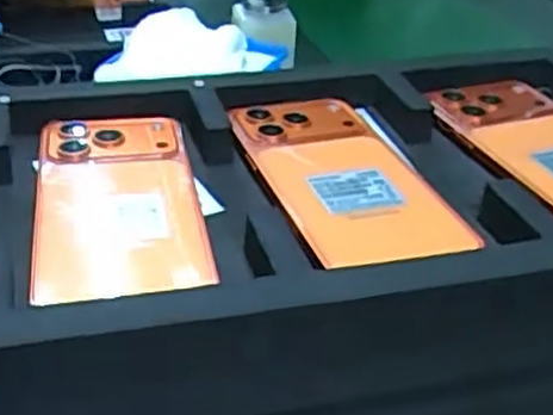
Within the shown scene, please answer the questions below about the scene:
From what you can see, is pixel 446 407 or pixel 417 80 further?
pixel 417 80

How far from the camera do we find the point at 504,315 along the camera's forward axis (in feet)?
1.112

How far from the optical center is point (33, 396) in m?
0.287

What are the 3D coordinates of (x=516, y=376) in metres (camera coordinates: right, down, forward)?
(0.101, 0.071, 0.357)

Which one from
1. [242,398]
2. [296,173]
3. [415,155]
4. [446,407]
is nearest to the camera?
[242,398]

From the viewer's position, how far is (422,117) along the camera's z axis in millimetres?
468

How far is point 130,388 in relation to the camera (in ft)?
0.987

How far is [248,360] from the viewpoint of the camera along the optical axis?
0.310 metres

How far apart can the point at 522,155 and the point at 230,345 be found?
212mm

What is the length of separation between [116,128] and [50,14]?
0.468 m

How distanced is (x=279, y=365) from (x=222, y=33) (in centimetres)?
41.9

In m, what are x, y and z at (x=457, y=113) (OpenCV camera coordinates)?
(0.103, -0.054, 0.474)

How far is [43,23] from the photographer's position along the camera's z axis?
835mm

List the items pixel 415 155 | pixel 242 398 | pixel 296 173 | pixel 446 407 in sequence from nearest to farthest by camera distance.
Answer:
pixel 242 398
pixel 446 407
pixel 296 173
pixel 415 155

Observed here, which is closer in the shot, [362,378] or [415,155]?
[362,378]

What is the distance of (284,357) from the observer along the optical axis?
1.033ft

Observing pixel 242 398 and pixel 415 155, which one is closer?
pixel 242 398

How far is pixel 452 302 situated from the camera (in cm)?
32.6

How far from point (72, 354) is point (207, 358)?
0.051 meters

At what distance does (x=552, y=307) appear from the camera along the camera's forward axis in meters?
0.343

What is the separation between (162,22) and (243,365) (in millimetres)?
432

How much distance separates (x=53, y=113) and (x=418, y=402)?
0.812ft

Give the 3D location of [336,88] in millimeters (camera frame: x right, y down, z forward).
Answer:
(36, -71, 490)
